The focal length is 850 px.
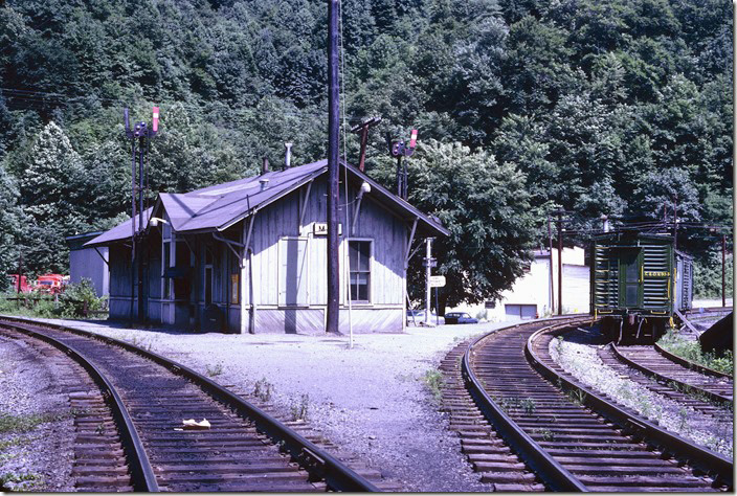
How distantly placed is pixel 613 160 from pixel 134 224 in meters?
49.4

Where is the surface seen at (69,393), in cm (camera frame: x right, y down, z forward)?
(-425, 208, 1216)

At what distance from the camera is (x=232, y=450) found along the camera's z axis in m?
7.80

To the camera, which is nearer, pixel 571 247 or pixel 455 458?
pixel 455 458

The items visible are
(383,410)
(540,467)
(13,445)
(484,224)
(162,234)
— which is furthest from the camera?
(484,224)

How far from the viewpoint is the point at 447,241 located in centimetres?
3847

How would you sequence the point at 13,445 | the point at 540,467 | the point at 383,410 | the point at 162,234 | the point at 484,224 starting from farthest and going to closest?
1. the point at 484,224
2. the point at 162,234
3. the point at 383,410
4. the point at 13,445
5. the point at 540,467

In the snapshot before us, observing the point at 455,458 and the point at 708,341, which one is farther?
the point at 708,341

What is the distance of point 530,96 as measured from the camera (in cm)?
7731

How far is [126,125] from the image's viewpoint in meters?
28.8

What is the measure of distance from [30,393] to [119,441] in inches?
209

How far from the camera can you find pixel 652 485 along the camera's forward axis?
266 inches

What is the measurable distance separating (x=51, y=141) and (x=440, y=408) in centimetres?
6420

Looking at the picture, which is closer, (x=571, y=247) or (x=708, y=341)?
(x=708, y=341)

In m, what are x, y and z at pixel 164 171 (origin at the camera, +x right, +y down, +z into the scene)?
(-15.39, -5.82, 64.56)

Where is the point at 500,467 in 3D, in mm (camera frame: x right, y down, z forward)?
(1123, 1860, 7246)

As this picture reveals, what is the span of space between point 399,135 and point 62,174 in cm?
2668

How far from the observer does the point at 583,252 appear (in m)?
64.2

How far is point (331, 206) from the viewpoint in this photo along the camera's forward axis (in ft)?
74.4

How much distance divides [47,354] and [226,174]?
4972 cm

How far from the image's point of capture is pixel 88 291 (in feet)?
124

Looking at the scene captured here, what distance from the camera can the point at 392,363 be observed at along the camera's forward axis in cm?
1617

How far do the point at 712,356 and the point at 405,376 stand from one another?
785cm
